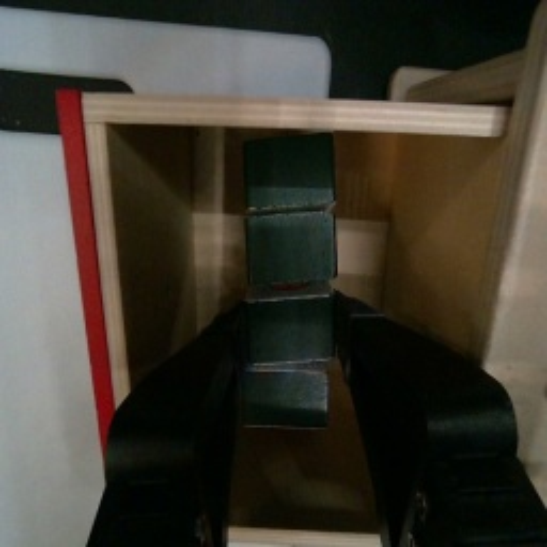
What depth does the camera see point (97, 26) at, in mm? 181 millimetres
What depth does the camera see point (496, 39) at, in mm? 184 millimetres
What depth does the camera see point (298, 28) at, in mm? 181 millimetres
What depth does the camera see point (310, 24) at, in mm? 181 millimetres
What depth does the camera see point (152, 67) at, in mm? 184 millimetres
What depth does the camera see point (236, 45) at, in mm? 181 millimetres
